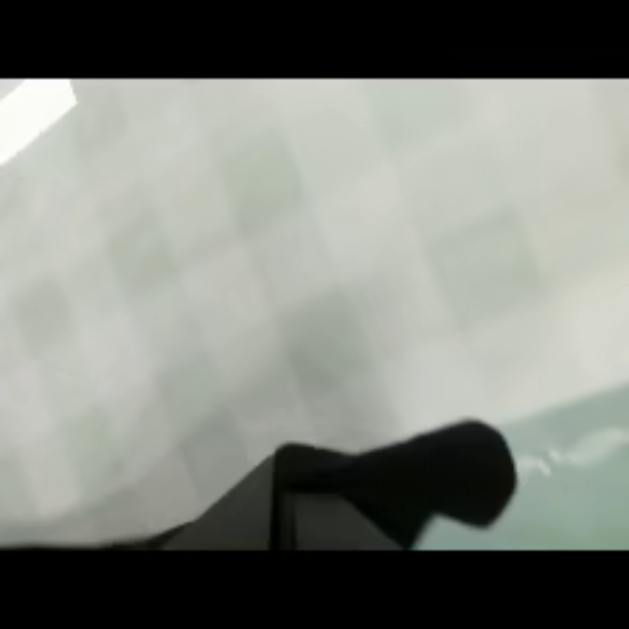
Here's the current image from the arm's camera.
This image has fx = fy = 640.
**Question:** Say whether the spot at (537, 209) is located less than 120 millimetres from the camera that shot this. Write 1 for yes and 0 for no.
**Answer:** 0

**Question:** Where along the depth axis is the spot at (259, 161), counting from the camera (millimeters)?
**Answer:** The camera is 314 millimetres from the spot at (259, 161).

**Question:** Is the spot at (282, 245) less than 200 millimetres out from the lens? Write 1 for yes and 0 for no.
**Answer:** 0

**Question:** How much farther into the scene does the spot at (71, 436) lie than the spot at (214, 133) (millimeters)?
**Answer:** Around 50 millimetres, I think.

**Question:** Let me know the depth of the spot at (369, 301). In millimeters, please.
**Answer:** 292 millimetres.

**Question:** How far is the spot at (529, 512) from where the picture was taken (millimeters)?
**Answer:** About 264 millimetres.

